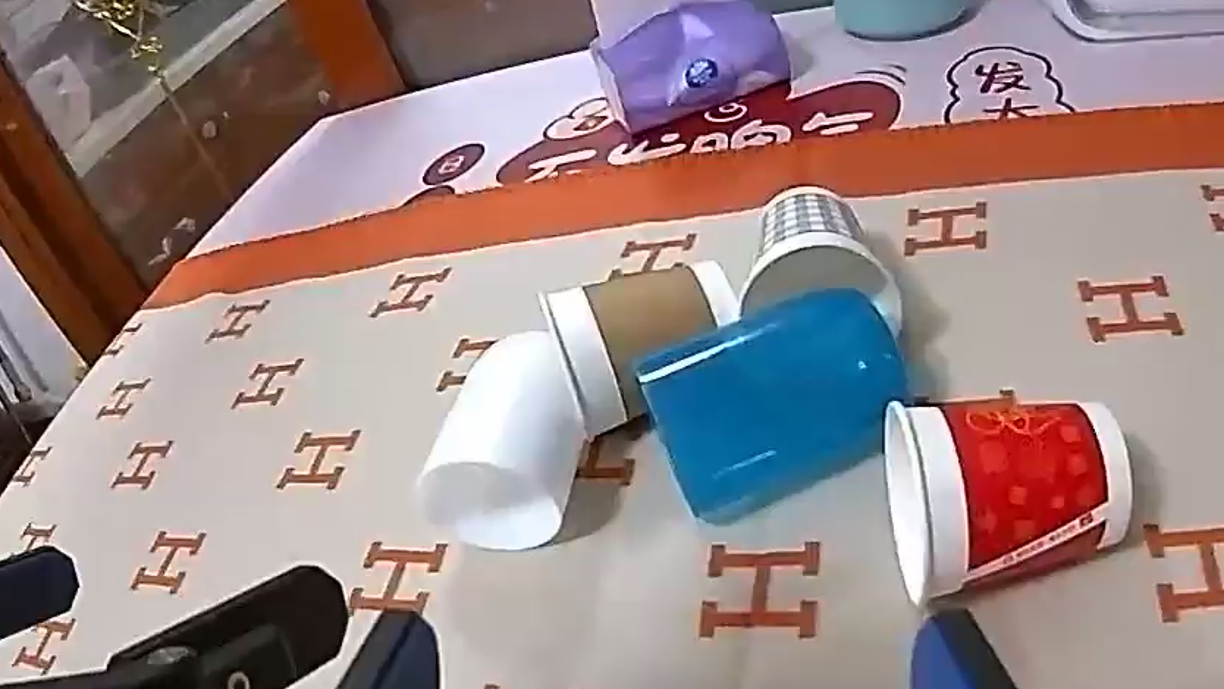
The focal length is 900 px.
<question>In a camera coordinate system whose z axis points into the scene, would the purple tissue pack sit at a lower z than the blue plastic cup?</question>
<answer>no</answer>
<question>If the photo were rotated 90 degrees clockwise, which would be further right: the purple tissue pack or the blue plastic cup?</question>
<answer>the purple tissue pack</answer>
